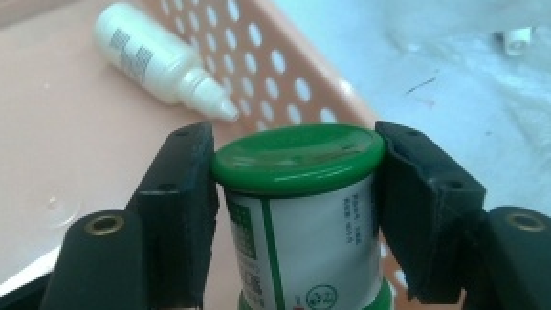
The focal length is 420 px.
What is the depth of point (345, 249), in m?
0.094
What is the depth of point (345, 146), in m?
0.097
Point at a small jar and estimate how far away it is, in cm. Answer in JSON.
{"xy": [301, 249], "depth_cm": 9.1}
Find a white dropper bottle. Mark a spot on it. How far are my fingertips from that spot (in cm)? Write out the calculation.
Where the fingertips would meet: pixel (290, 165), depth ≈ 10.8 cm
White dropper bottle: pixel (157, 58), depth ≈ 19.6 cm
Forward = object depth - fingertip depth = 19.6 - 10.8 = 8.8 cm
Right of the fingertips ≈ -5.9 cm
Down from the fingertips ≈ -5.5 cm
Straight-line distance = sqrt(forward^2 + right^2 + down^2) = sqrt(8.8^2 + (-5.9)^2 + (-5.5)^2) = 11.9 cm
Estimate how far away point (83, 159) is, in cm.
20.1
